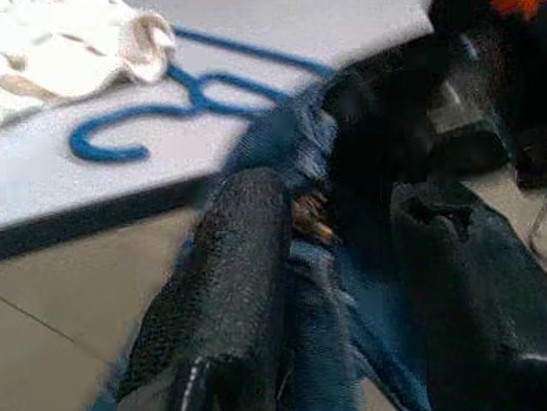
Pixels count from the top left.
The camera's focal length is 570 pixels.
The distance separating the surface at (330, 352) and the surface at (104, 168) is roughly 18 cm.
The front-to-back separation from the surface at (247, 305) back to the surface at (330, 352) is 4 cm.
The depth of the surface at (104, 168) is 25 cm.
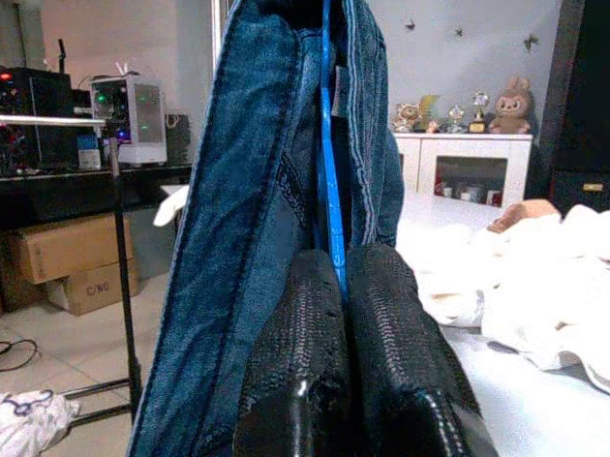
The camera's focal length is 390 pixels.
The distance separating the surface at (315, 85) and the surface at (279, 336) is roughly 11 cm.
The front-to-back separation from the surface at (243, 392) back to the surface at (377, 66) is 11 cm.
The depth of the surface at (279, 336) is 6 cm.
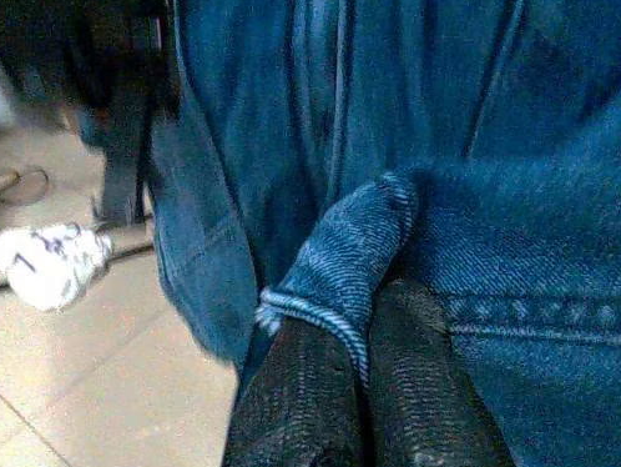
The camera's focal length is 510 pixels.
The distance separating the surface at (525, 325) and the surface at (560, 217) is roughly 2 cm.
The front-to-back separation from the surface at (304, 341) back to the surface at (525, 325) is 3 cm.
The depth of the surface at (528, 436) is 9 cm.
